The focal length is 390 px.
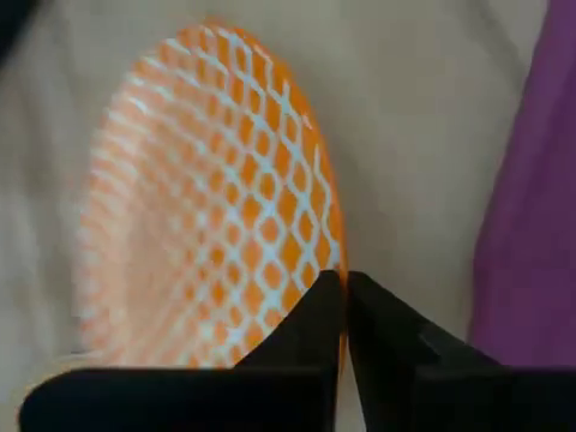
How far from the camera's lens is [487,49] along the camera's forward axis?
136mm

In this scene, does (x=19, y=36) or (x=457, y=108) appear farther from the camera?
(x=19, y=36)

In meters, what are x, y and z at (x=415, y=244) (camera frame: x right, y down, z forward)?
(0.050, 0.011, 0.149)

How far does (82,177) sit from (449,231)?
0.847ft

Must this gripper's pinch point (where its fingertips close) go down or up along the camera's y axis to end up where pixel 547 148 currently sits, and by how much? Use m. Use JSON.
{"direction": "up", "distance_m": 0.040}

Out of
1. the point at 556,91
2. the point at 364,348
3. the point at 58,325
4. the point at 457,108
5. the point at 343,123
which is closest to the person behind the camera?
the point at 364,348

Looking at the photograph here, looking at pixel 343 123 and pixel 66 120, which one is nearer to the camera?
pixel 343 123

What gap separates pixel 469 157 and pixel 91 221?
0.645 ft

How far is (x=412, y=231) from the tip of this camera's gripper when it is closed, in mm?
55

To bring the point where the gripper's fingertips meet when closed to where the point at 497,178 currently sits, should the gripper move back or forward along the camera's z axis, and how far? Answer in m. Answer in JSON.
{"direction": "forward", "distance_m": 0.024}

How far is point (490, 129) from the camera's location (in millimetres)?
135

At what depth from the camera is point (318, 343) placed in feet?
0.21

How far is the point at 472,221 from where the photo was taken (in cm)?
13.7

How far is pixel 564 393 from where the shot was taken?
0.03m

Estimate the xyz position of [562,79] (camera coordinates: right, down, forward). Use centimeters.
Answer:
(8.6, -4.3, 11.7)

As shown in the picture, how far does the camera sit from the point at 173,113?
0.19 meters

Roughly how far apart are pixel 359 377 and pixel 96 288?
17.9cm

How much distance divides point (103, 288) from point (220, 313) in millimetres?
81

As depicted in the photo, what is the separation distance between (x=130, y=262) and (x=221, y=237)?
0.212 ft

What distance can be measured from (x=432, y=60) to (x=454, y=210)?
0.06m

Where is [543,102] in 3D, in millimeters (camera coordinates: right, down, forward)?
(82, -36, 121)

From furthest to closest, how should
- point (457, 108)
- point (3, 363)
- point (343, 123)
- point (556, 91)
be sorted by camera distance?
point (3, 363)
point (343, 123)
point (457, 108)
point (556, 91)

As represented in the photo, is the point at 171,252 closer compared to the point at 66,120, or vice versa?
the point at 171,252

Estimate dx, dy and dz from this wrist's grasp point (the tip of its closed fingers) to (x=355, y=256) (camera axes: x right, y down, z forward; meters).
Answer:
(0.014, -0.002, 0.054)

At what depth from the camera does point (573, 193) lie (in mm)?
112

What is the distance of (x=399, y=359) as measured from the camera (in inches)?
2.42

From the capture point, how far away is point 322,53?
0.575 feet
